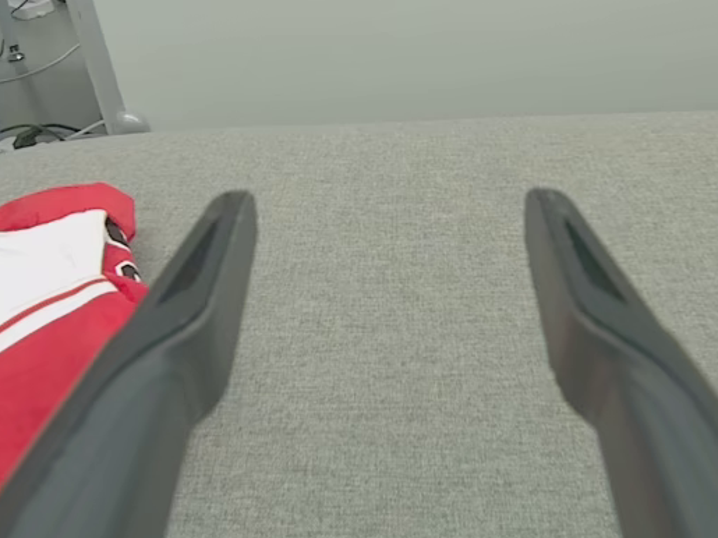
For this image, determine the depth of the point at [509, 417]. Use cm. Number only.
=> 26.8
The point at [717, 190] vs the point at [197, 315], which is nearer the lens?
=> point at [197, 315]
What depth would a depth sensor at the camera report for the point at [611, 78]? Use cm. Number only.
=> 66.5
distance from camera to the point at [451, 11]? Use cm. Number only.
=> 63.2
